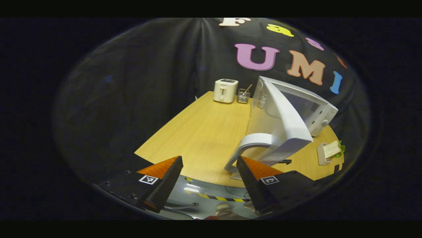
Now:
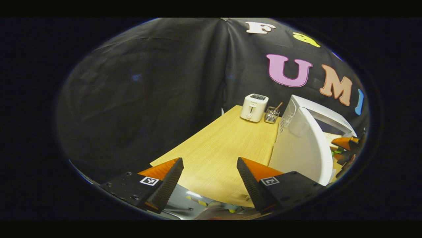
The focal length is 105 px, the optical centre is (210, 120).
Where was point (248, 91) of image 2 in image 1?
[219, 77]
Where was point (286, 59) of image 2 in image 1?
[253, 46]
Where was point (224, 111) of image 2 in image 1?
[197, 97]
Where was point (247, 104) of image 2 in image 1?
[217, 87]
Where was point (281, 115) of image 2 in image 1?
[252, 95]
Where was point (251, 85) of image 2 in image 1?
[221, 72]
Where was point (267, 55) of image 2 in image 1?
[235, 45]
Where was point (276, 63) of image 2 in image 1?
[243, 51]
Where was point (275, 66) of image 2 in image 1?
[243, 53]
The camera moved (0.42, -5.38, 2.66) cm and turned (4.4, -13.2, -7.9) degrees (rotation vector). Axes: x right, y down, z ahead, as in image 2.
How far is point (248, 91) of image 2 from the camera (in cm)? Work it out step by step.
Same point in image 1: (219, 77)
Lens distortion: too large to triangulate
Depth by eye ≈ 70.3 cm
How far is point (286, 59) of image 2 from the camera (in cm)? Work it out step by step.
Same point in image 1: (253, 46)
Lens distortion: too large to triangulate
Depth by eye ≈ 43.2 cm
